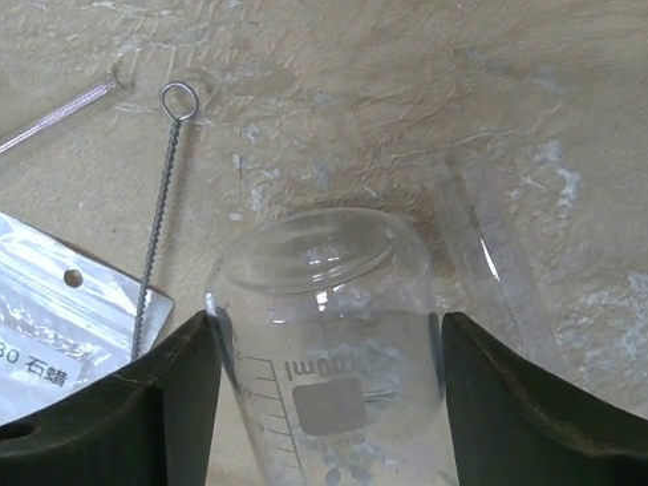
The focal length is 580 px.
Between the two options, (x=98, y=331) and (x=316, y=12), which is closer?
(x=316, y=12)

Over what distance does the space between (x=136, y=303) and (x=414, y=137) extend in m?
0.097

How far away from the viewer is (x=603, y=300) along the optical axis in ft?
0.532

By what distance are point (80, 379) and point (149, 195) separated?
72 millimetres

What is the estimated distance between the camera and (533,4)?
0.429ft

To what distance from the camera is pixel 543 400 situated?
8.5 cm

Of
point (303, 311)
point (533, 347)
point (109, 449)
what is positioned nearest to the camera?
point (109, 449)

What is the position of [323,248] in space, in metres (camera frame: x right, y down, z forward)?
(0.000, 0.002, 0.137)

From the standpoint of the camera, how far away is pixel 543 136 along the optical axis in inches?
5.65

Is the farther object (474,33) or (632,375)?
(632,375)

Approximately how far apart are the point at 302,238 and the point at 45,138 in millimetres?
76

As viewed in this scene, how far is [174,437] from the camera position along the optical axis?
9.7 centimetres

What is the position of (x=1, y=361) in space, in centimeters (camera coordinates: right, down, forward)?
(-10.7, 3.9, 19.1)

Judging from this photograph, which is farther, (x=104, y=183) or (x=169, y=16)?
(x=104, y=183)

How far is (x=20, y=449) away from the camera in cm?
6.1

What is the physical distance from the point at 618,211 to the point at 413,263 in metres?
0.057

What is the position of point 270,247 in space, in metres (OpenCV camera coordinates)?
(-0.013, 0.001, 0.142)

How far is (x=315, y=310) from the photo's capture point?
128 millimetres

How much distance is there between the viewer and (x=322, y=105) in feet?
0.478

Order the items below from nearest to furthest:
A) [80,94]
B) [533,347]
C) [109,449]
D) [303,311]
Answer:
[109,449]
[303,311]
[80,94]
[533,347]

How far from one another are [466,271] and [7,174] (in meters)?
0.132

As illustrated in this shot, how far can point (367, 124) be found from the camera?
0.481 ft

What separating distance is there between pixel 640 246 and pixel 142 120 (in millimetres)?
137
